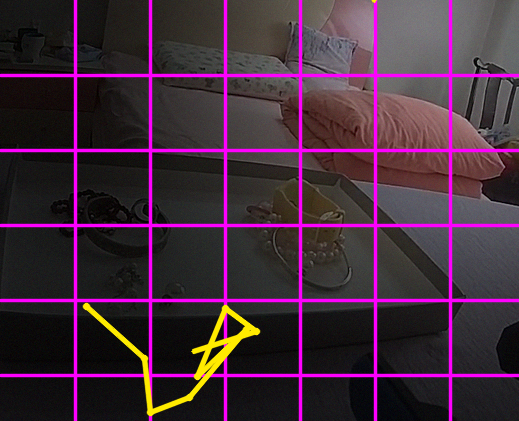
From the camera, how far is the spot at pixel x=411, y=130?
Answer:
144.3 centimeters
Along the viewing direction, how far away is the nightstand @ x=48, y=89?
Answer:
175.9 centimeters
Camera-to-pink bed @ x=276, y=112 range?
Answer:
188.7 centimeters
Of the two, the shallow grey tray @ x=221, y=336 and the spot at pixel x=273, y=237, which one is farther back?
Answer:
the spot at pixel x=273, y=237
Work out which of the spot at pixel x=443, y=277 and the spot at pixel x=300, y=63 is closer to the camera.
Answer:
the spot at pixel x=443, y=277
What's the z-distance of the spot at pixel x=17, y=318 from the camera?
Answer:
19.6 centimeters
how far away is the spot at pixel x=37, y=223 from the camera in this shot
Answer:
31.6 centimeters
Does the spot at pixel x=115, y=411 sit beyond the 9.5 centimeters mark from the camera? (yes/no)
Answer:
yes
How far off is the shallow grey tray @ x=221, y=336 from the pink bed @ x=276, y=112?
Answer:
170.4 centimeters
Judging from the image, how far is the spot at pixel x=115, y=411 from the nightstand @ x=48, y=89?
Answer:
184.6 centimeters
